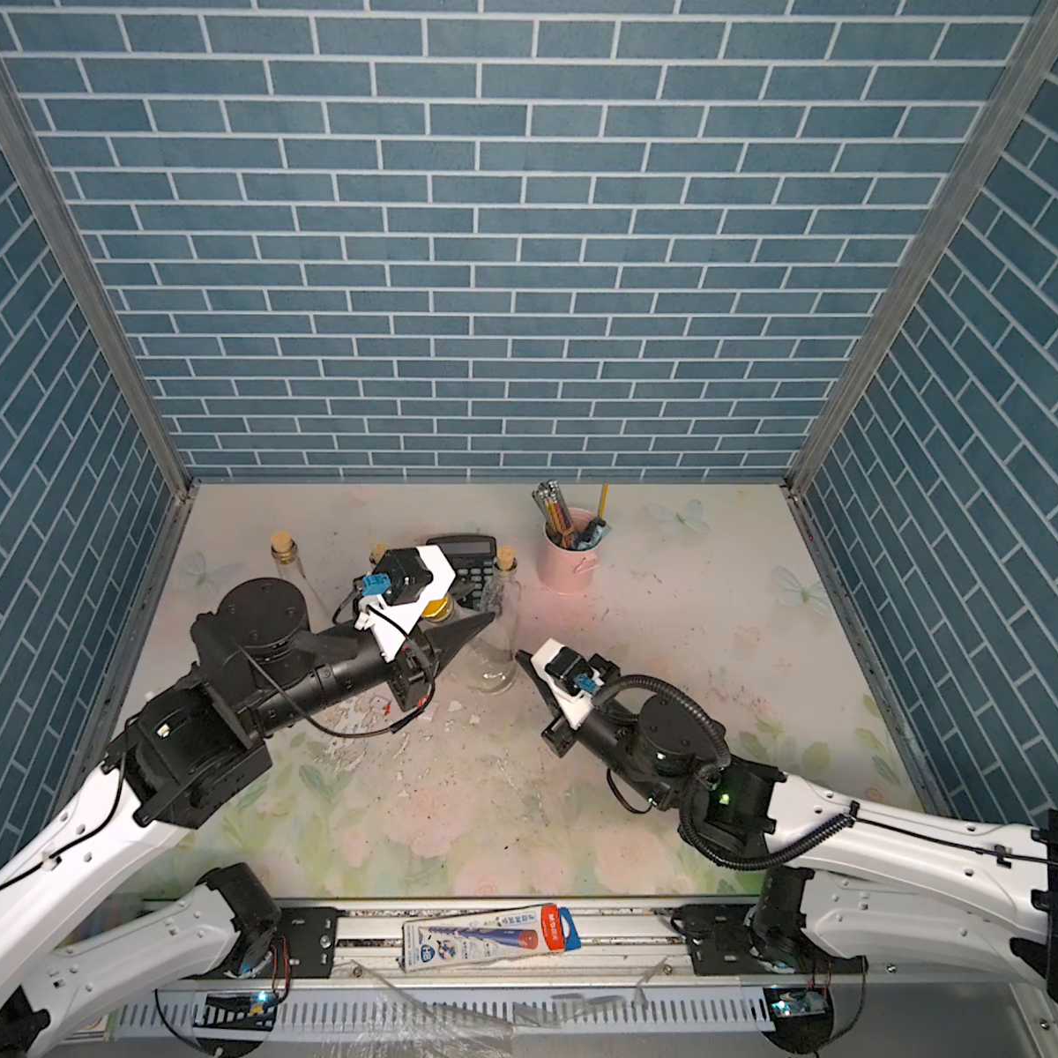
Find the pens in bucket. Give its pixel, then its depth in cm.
(547, 495), 97.2 cm
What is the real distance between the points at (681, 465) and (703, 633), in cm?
37.0
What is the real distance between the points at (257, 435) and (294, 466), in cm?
9.3
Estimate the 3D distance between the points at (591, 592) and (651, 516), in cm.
21.4
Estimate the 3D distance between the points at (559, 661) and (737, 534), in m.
0.723
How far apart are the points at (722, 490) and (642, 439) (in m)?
0.189
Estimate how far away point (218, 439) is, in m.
1.204
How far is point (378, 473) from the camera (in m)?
1.268
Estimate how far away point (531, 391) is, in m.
1.117
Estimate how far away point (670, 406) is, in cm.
114.1
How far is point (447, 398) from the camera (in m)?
1.123
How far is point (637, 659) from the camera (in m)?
0.992
